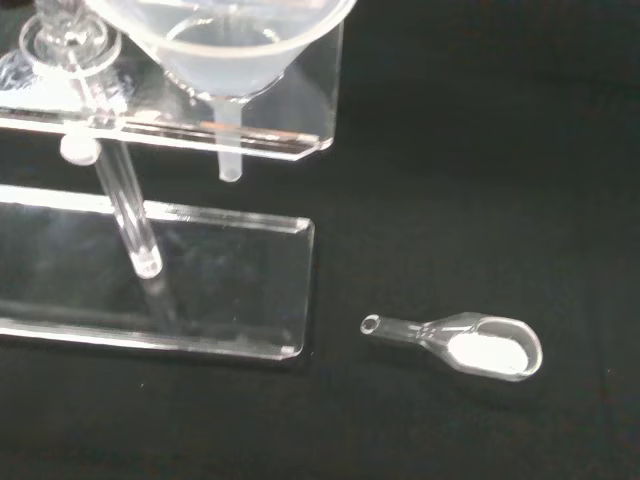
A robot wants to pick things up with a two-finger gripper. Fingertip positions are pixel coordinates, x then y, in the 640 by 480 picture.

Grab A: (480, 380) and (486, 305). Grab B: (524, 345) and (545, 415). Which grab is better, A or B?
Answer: A

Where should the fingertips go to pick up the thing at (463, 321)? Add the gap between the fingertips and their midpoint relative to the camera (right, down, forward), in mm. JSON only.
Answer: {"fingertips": [[473, 376], [483, 306]], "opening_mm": 47, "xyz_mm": [95, 61, 374]}

